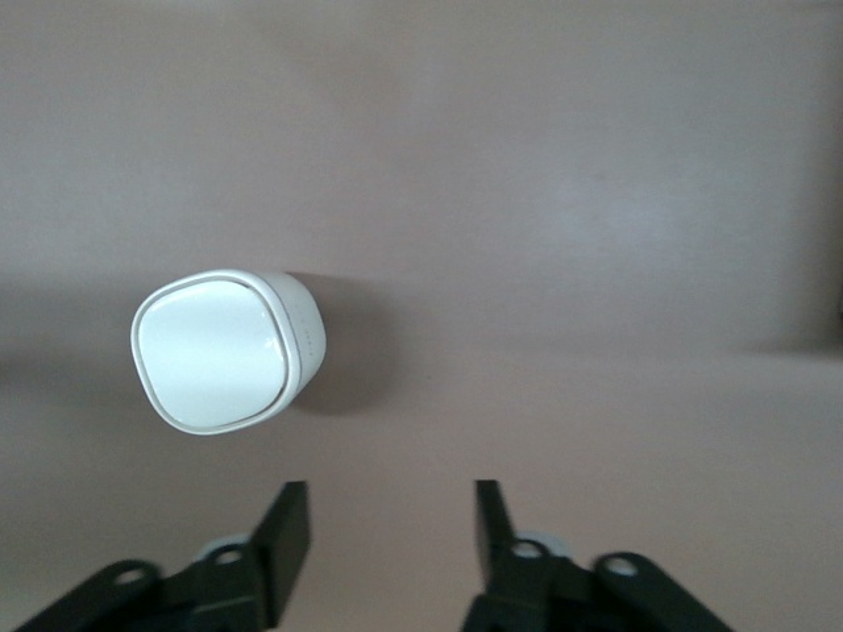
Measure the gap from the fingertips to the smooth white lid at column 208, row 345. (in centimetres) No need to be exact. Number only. 30
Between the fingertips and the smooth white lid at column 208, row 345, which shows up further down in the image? the fingertips
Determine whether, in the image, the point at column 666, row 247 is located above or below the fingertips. above
